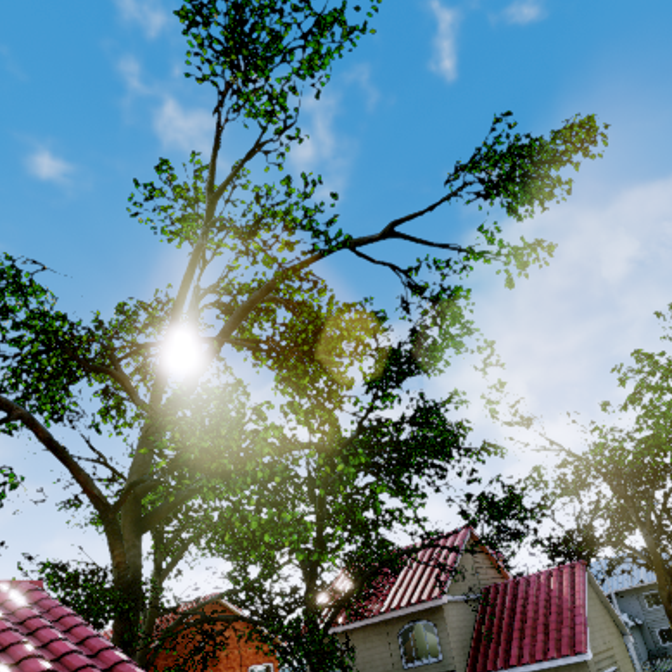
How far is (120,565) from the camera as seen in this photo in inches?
678

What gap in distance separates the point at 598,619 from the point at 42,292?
25.1m

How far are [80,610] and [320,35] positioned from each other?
18.0m

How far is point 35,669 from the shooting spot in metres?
7.96

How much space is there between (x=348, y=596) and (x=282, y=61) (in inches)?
665

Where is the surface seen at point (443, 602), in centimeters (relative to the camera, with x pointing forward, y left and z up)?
(2260, -464, -1119)

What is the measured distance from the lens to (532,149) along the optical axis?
819 inches

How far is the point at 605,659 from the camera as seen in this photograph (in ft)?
69.2

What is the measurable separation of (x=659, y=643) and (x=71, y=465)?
52.4m

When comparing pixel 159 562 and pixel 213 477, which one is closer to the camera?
pixel 213 477

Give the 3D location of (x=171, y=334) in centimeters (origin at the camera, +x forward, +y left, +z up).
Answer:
(2021, 554, 3)

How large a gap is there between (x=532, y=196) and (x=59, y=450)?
19.6 metres

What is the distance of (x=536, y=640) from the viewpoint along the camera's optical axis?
21.3 meters

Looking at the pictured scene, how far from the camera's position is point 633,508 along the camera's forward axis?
24977 millimetres

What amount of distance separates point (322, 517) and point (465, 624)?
1027 centimetres

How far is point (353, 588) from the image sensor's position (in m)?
17.2

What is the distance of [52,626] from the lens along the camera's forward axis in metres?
9.44

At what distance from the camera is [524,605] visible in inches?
919

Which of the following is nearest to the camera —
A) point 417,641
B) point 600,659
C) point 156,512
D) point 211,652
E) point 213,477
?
point 213,477

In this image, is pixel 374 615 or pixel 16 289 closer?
pixel 16 289

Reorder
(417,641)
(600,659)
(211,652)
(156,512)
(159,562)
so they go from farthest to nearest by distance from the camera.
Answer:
(211,652), (159,562), (417,641), (600,659), (156,512)

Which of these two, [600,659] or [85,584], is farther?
[600,659]

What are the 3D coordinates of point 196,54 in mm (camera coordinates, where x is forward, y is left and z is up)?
(16331, 3775, 7914)
